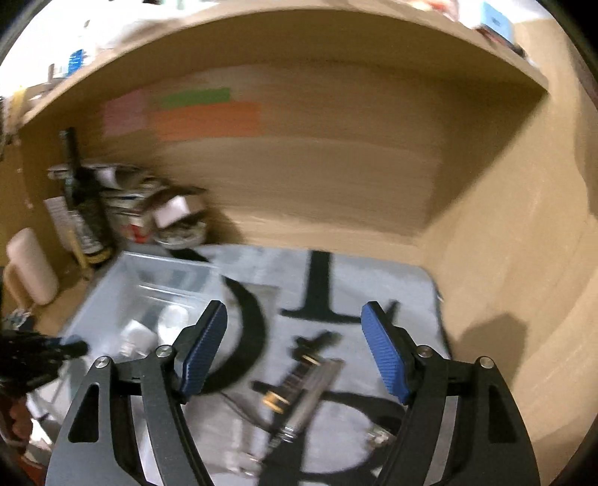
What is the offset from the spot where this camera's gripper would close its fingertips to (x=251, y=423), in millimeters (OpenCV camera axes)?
(-44, 146, 58)

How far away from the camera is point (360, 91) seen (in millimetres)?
286

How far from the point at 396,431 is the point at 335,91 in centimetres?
46.1

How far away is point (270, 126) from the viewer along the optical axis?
341 mm

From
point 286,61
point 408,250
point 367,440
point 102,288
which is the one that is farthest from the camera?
point 408,250

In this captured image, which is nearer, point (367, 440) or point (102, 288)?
point (367, 440)

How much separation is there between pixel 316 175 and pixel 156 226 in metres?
0.32

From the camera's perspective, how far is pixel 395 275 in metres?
0.36

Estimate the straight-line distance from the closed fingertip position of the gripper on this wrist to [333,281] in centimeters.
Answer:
24.7

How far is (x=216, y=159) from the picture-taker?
0.38 m

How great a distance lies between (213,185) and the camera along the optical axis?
1.358 ft

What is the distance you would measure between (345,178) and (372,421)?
0.36 meters

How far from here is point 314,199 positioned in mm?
407

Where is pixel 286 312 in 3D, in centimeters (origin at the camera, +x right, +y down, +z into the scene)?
(-0.9, 8.9, 31.7)

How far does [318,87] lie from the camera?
0.960 feet

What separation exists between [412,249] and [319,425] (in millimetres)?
373

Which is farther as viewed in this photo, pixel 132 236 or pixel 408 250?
pixel 408 250

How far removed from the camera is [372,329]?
0.316 ft

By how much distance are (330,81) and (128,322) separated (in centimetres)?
47.6

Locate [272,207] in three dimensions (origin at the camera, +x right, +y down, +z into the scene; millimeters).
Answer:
(-38, -77, 427)

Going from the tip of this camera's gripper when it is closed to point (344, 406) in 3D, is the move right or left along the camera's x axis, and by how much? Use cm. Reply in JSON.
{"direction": "right", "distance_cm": 5.6}

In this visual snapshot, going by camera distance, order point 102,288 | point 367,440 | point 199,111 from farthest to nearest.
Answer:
point 199,111 > point 102,288 > point 367,440

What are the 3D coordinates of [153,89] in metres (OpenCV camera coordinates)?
(-0.267, -0.304, 0.303)

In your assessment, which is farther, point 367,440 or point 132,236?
point 132,236

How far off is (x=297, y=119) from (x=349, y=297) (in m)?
0.29

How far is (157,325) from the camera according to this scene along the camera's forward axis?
273mm

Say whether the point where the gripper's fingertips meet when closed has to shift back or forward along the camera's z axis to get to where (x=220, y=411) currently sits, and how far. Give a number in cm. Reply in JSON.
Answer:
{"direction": "forward", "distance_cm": 6.6}
